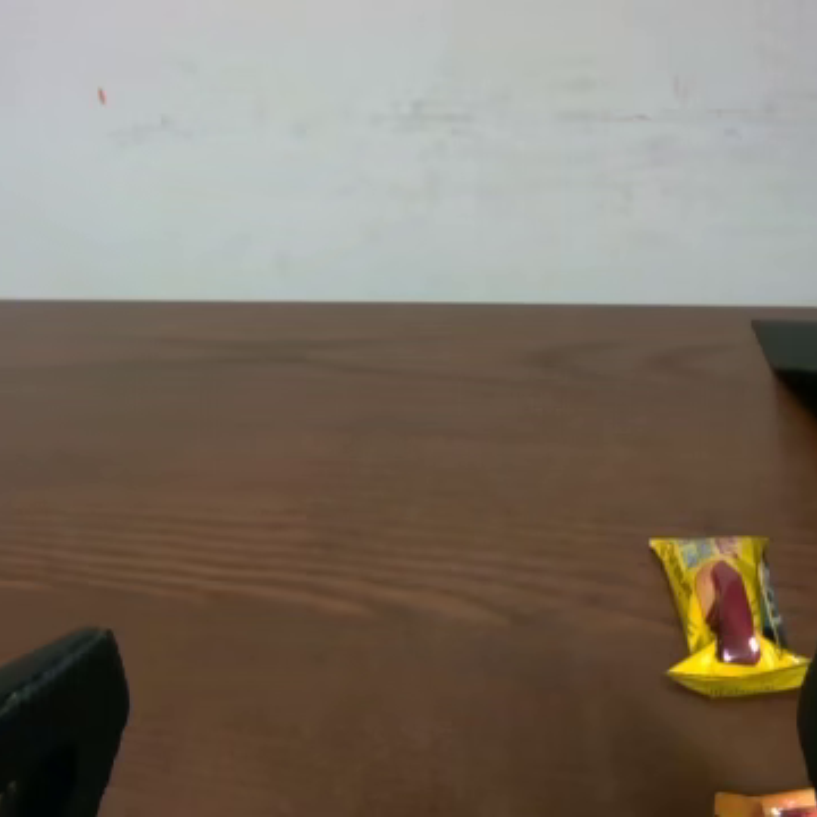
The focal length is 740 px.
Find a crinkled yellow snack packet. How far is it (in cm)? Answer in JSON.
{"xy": [740, 661], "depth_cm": 27.1}
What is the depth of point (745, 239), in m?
0.614
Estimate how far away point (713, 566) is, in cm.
30.2
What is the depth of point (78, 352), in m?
0.580
